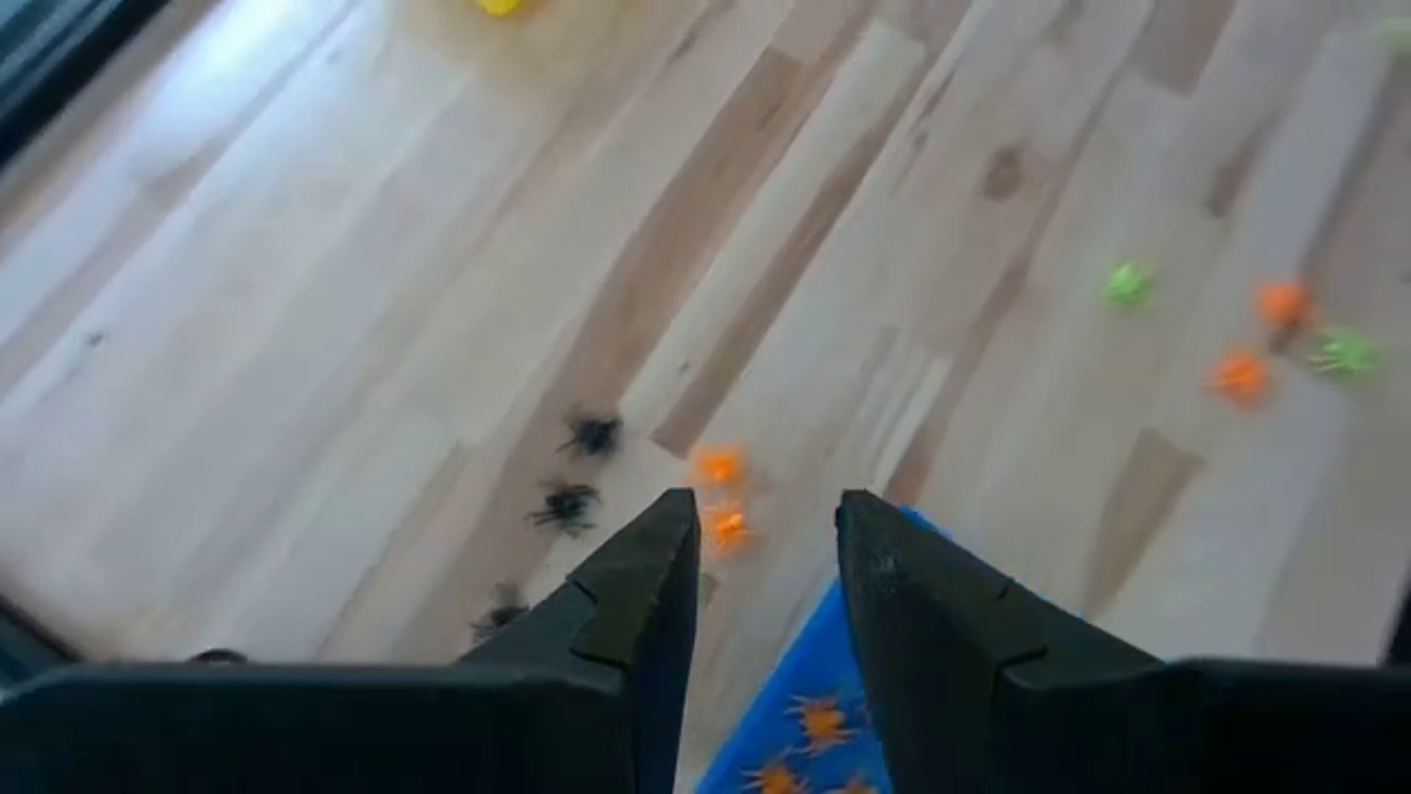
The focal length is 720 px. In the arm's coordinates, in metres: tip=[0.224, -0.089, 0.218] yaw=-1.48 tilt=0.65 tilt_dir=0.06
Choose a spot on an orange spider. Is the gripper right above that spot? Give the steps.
Orange spider: at (821, 715)
Spot straight below the gripper: (726, 593)
Gap right in the image ≈ 0.041 m
Gap up in the image ≈ -0.052 m
Image right, in the arm's axes = (cos(yaw), sin(yaw)) = (cos(-1.48), sin(-1.48)) = (0.091, -0.996)
Image up, in the arm's axes = (-sin(yaw), cos(yaw)) = (0.996, 0.091)
Move = gap right * image right + gap up * image up = 0.041 * (0.091, -0.996) + (-0.052) * (0.996, 0.091) = (-0.048, -0.046) m
Target = tip + move = (0.224, -0.089) + (-0.048, -0.046) = (0.176, -0.135) m
Distance to move = sqrt((-0.048)^2 + (-0.046)^2) = 0.066 m
Lined up (within 0.02 m)? 0.066 >= 0.02, so no
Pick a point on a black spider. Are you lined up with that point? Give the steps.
Black spider: at (569, 499)
Spot straight below the gripper: (726, 593)
Gap right in the image ≈ -0.074 m
Gap up in the image ≈ 0.044 m
Image right, in the arm's axes = (cos(yaw), sin(yaw)) = (cos(-1.48), sin(-1.48)) = (0.091, -0.996)
Image up, in the arm's axes = (-sin(yaw), cos(yaw)) = (0.996, 0.091)
Move = gap right * image right + gap up * image up = -0.074 * (0.091, -0.996) + 0.044 * (0.996, 0.091) = (0.037, 0.078) m
Target = tip + move = (0.224, -0.089) + (0.037, 0.078) = (0.261, -0.011) m
Distance to move = sqrt(0.037^2 + 0.078^2) = 0.086 m
Lined up (within 0.02 m)? 0.086 >= 0.02, so no
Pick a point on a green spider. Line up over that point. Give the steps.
Green spider: at (1345, 356)
Spot straight below the gripper: (726, 593)
Gap right in the image ≈ 0.314 m
Gap up in the image ≈ 0.113 m
Image right, in the arm's axes = (cos(yaw), sin(yaw)) = (cos(-1.48), sin(-1.48)) = (0.091, -0.996)
Image up, in the arm's axes = (-sin(yaw), cos(yaw)) = (0.996, 0.091)
Move = gap right * image right + gap up * image up = 0.314 * (0.091, -0.996) + 0.113 * (0.996, 0.091) = (0.141, -0.302) m
Target = tip + move = (0.224, -0.089) + (0.141, -0.302) = (0.365, -0.391) m
Distance to move = sqrt(0.141^2 + (-0.302)^2) = 0.333 m
Lined up already (within 0.02 m)? 0.333 >= 0.02, so no
